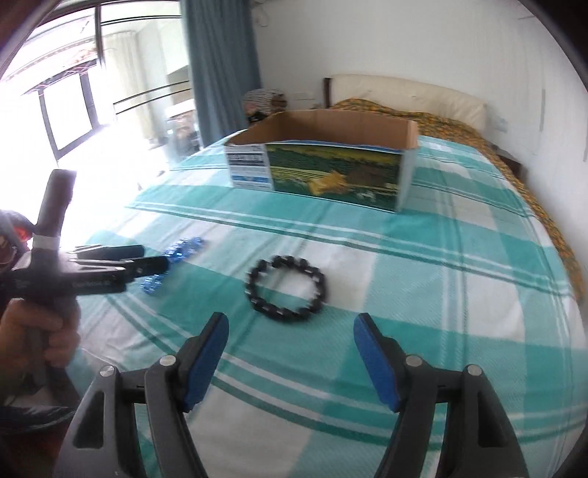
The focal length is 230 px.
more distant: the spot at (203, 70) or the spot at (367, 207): spot at (203, 70)
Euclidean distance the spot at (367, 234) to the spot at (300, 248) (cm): 7.7
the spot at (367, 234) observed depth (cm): 24.2
